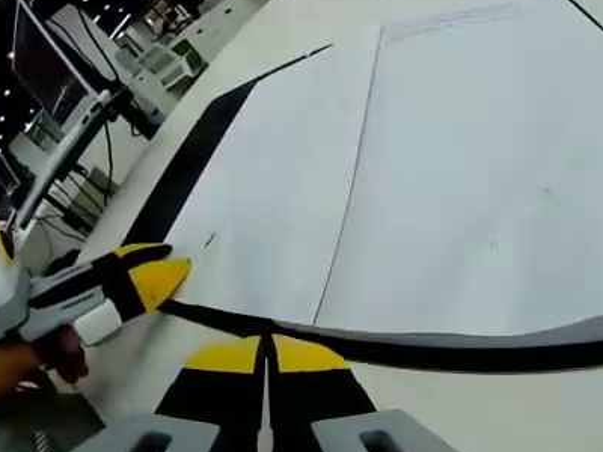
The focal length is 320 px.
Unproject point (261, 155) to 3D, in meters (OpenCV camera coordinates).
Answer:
(-0.032, -0.057, 0.253)

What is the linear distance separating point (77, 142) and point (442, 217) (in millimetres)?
499

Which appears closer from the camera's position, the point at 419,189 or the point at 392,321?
the point at 392,321

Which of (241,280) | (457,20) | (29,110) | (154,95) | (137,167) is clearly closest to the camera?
(241,280)

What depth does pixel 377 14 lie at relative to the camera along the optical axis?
315 mm

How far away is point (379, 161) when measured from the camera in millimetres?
167

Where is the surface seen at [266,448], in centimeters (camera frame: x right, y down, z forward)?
(-1.2, 9.9, 11.6)

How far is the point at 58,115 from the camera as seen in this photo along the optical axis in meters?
0.529

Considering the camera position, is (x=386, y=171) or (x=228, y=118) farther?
(x=228, y=118)

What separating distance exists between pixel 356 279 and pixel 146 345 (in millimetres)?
162

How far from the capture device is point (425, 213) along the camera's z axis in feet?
0.432

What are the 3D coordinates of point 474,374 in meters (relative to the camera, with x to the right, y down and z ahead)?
(0.064, 0.054, 0.094)

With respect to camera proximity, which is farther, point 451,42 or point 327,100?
point 327,100

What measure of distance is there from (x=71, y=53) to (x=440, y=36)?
52.1 cm

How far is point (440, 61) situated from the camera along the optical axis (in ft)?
0.604

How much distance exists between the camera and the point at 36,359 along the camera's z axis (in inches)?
5.36

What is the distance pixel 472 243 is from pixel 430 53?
0.522 feet

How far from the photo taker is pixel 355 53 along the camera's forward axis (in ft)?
0.866

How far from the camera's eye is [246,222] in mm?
207

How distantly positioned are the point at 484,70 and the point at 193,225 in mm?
245

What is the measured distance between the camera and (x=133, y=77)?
3.058 meters

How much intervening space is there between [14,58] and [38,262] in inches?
49.20

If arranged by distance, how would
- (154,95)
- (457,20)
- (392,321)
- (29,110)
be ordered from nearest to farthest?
1. (392,321)
2. (457,20)
3. (154,95)
4. (29,110)
